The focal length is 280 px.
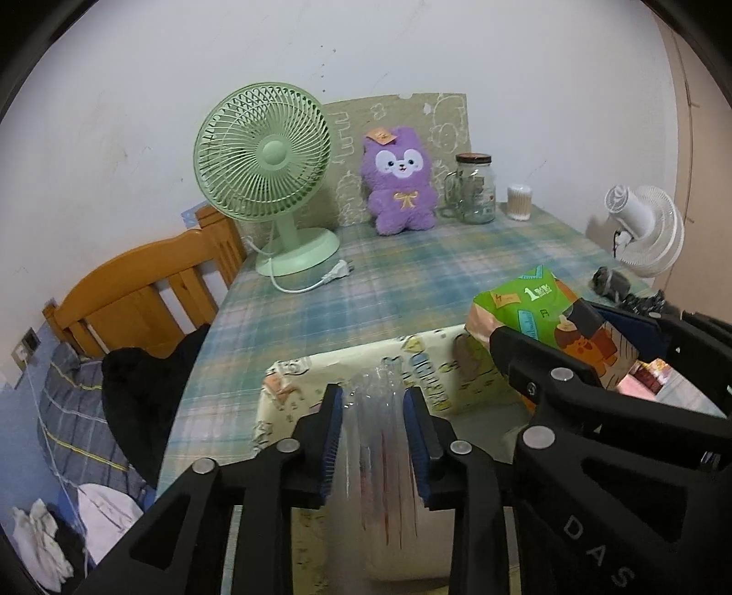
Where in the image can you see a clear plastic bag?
(373, 440)

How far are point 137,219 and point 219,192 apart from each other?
41.3 centimetres

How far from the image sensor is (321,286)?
420mm

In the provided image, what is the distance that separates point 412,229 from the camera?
52.9 centimetres

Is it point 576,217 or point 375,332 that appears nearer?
point 375,332

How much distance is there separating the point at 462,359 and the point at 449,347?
14 mm

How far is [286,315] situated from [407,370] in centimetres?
25.3

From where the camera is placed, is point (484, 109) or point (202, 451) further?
point (484, 109)

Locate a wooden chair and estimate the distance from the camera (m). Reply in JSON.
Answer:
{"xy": [137, 293], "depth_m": 0.582}

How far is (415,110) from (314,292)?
43.9 cm

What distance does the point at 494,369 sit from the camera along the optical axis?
17.8 centimetres

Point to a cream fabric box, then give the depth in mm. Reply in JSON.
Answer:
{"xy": [293, 371], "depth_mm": 163}

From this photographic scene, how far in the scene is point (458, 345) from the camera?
0.165m

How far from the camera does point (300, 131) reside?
32.8 cm

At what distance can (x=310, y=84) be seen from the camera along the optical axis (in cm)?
40.5

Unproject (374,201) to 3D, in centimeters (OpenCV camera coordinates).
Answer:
(0.9, -22.9, 50.7)

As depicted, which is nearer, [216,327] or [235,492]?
[235,492]

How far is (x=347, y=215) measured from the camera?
0.599 metres

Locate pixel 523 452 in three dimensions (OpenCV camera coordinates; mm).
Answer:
(33, 29, 49)

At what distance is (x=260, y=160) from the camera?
31.4 centimetres
